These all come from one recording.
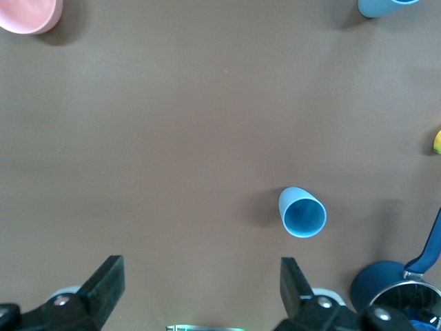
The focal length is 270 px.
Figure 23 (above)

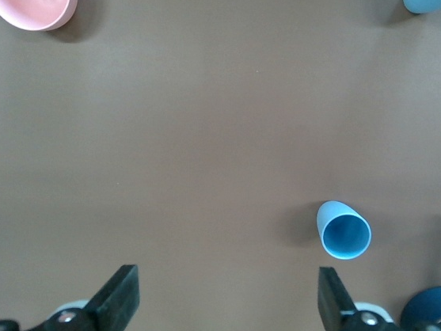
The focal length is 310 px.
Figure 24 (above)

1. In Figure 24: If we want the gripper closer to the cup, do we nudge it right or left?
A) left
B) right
B)
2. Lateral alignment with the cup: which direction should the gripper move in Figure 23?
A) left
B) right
B)
